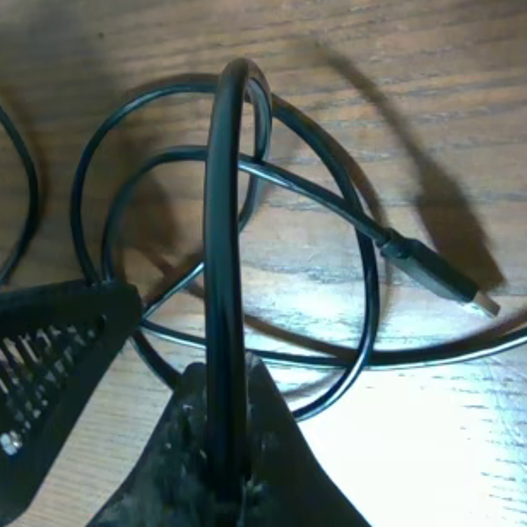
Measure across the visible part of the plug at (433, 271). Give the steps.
Physical size: about 4.2 cm
Endpoints: (387, 239), (495, 315)
Size in the image = sqrt((495 - 387)^2 + (315 - 239)^2) = 132 px
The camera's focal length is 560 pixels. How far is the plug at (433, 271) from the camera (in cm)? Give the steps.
Distance from the camera = focal length * physical size / size in the image = 560 * 4.2 / 132 = 17.8 cm
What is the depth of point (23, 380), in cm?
17.4
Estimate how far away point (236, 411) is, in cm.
7.4
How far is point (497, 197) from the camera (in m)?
0.174
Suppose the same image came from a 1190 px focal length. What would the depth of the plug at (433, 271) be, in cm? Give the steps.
Distance from the camera = focal length * physical size / size in the image = 1190 * 4.2 / 132 = 37.9 cm
